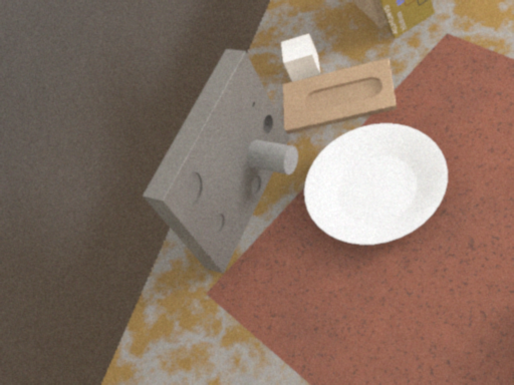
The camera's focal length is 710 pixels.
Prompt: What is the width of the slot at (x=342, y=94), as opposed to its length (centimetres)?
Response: 3.9 cm

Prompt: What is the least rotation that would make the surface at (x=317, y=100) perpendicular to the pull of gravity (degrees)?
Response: 0°

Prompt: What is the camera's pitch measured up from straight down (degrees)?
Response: 39°

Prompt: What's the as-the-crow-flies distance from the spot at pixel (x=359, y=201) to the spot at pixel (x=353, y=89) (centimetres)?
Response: 18.7 cm

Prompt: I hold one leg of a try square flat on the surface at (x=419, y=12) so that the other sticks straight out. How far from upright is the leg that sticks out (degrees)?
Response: 80°

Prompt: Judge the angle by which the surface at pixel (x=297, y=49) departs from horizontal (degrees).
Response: 0°

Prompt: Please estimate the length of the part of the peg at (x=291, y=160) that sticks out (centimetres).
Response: 5.4 cm

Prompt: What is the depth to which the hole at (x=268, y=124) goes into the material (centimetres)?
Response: 1.1 cm

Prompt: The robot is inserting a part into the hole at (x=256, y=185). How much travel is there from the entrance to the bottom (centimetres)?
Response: 0.4 cm

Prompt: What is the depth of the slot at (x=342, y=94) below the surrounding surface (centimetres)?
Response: 0.6 cm

